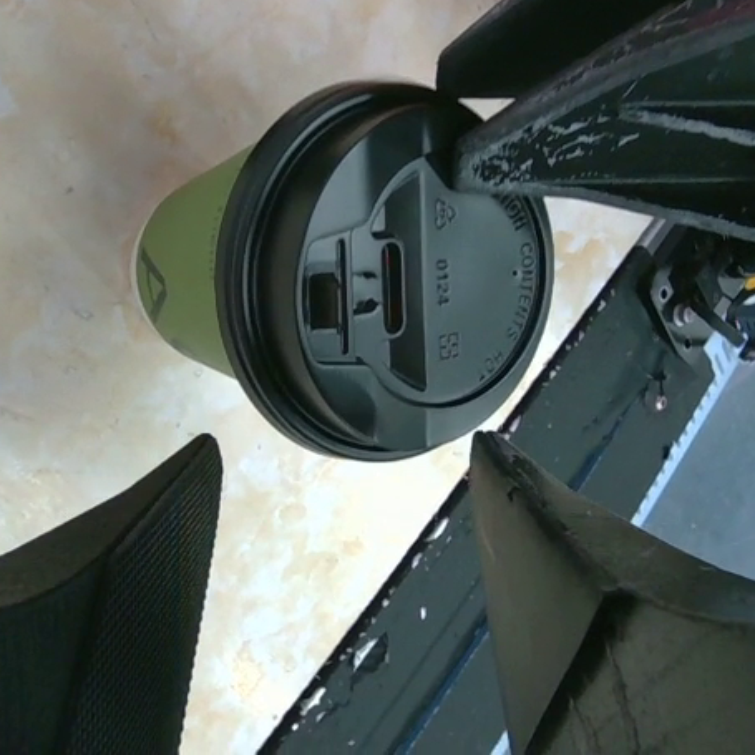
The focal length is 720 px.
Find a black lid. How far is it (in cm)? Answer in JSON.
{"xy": [384, 272], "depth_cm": 16.0}
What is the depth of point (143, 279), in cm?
23.9
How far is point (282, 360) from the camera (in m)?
0.150
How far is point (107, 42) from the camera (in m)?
0.237
